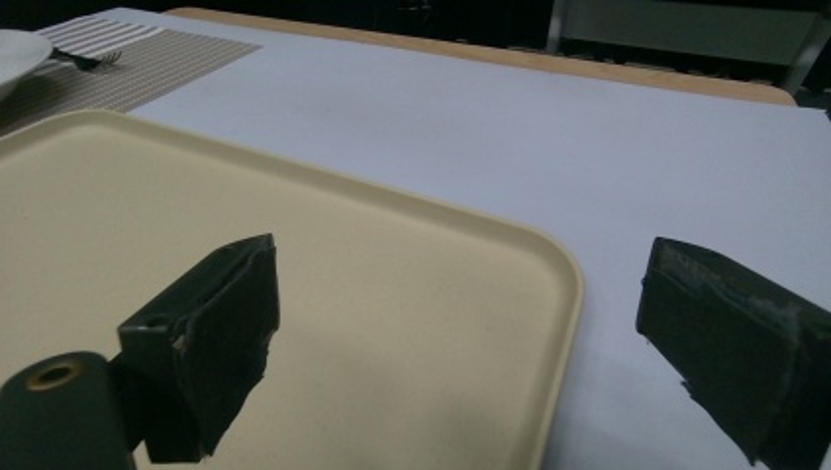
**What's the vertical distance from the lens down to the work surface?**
~6.1 inches

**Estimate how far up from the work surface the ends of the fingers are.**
~2.9 inches

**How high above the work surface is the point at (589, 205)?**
~0.0 inches

